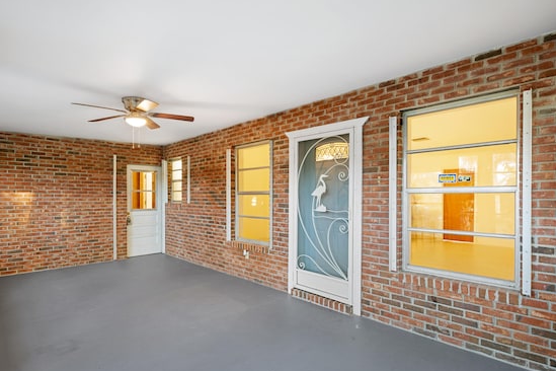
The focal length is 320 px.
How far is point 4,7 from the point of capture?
2.16m

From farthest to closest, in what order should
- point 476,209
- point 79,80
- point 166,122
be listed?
point 166,122
point 476,209
point 79,80

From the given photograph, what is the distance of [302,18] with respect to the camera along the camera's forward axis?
2.37 metres

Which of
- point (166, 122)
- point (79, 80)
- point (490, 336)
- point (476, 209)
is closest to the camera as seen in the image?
point (490, 336)

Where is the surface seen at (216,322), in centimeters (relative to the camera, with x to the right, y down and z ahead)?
(-72, 161, 364)

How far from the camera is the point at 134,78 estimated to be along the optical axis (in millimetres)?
3447

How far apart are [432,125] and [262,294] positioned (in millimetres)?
3295

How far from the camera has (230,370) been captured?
8.66ft

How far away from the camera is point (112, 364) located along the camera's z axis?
2.71 meters

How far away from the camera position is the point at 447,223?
15.9 ft

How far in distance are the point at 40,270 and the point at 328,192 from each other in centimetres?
606

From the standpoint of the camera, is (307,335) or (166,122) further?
(166,122)

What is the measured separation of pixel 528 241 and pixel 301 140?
114 inches

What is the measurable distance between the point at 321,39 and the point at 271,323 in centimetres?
302

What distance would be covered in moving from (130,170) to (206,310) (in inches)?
190

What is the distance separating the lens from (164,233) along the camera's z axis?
7947mm

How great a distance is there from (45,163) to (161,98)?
4030 mm

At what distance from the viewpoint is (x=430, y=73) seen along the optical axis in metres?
3.33

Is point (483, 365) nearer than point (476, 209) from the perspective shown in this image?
Yes

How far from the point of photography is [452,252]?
15.7 feet

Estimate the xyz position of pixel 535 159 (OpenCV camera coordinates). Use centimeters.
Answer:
(216, -21, 267)

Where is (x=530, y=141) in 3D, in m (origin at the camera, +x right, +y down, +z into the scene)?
(2.12, -0.37, 2.69)
